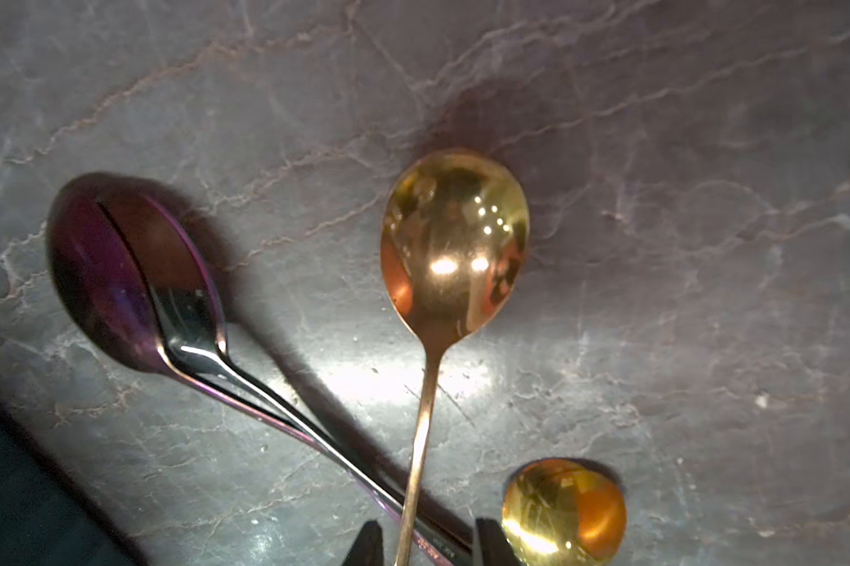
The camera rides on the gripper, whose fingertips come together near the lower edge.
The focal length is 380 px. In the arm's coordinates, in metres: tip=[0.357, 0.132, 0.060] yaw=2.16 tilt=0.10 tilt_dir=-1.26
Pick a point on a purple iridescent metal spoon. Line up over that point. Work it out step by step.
Purple iridescent metal spoon: at (136, 290)
Going straight down, the gripper lands at: (442, 420)
Gap right in the image ~ -0.085 m
Gap up in the image ~ 0.051 m
Image right, in the arm's axes = (cos(yaw), sin(yaw)) = (cos(2.16), sin(2.16)) = (-0.556, 0.831)
Image up, in the arm's axes = (-sin(yaw), cos(yaw)) = (-0.831, -0.556)
Move = gap right * image right + gap up * image up = -0.085 * (-0.556, 0.831) + 0.051 * (-0.831, -0.556) = (0.005, -0.099) m
Target = tip + move = (0.357, 0.132) + (0.005, -0.099) = (0.362, 0.033) m
Distance to move = sqrt(0.005**2 + (-0.099)**2) = 0.099 m
Lined up to begin with (within 0.02 m)? 0.099 >= 0.02, so no
